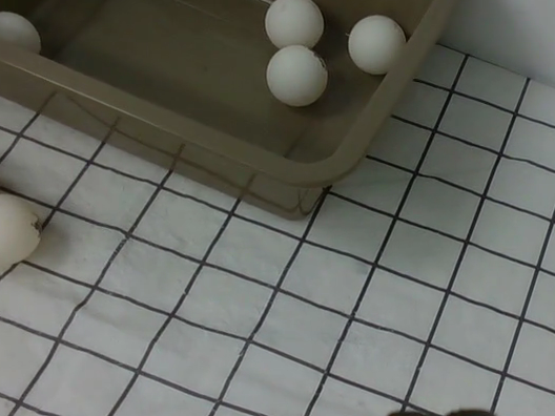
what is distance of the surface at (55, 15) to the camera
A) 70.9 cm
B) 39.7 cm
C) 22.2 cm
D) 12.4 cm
A)
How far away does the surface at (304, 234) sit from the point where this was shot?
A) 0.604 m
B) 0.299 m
A)
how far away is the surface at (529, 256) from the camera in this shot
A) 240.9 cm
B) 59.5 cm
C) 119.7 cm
B)
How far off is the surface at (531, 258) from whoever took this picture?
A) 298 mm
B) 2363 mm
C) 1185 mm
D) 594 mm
D)
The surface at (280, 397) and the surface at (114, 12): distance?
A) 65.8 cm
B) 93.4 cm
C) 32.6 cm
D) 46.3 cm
C)
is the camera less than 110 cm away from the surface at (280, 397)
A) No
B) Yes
B)
